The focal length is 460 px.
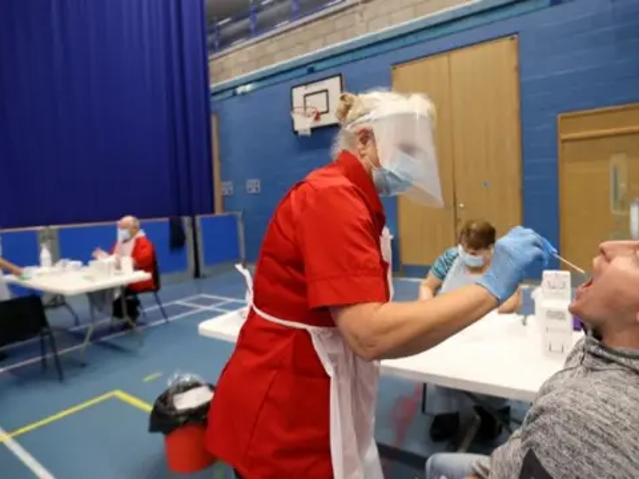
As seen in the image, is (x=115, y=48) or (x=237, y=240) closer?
(x=115, y=48)

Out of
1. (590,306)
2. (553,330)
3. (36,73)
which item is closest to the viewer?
(590,306)

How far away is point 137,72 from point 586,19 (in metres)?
4.29

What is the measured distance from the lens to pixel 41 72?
2.95m

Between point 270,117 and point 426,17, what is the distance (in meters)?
2.97

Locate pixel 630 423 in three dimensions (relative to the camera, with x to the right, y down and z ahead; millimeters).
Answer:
(467, 277, 665)

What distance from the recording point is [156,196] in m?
3.48

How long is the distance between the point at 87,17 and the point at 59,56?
321mm

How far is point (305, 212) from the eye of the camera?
2.94 feet

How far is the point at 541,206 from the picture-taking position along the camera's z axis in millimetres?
5022

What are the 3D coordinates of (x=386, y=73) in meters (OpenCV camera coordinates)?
(0.90, -2.20, 6.13)

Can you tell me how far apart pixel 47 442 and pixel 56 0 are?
8.35ft

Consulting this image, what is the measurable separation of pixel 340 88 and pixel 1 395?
5154 millimetres

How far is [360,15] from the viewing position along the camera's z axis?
637 cm

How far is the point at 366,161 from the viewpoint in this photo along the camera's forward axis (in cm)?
108

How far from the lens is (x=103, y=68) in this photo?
10.4ft

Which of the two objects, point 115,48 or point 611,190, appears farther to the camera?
point 611,190

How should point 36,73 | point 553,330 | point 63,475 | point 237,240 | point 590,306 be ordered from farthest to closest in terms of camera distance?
point 237,240, point 36,73, point 63,475, point 553,330, point 590,306

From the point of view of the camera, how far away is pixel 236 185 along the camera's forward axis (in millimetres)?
8401

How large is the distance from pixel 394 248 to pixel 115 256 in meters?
3.47

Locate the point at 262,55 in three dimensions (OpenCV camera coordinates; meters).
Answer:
(-0.91, -3.02, 7.72)

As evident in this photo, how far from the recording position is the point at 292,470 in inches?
38.6

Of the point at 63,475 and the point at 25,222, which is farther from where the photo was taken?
the point at 25,222
